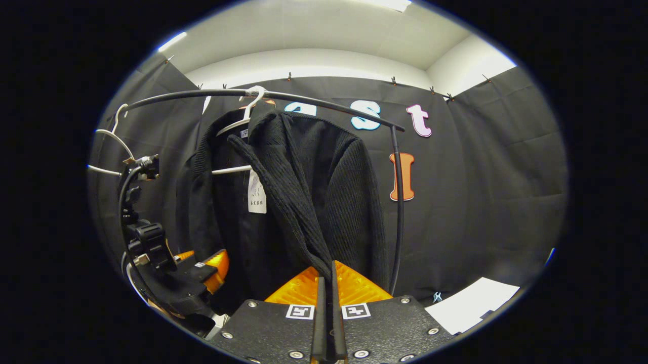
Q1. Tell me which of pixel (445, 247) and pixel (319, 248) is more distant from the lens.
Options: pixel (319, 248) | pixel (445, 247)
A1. pixel (445, 247)

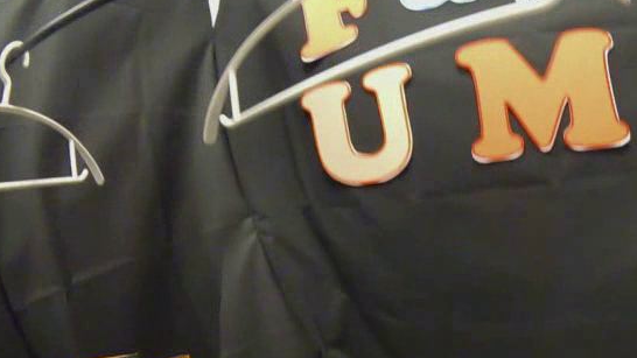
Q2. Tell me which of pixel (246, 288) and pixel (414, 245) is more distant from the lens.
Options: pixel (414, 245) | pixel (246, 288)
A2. pixel (246, 288)

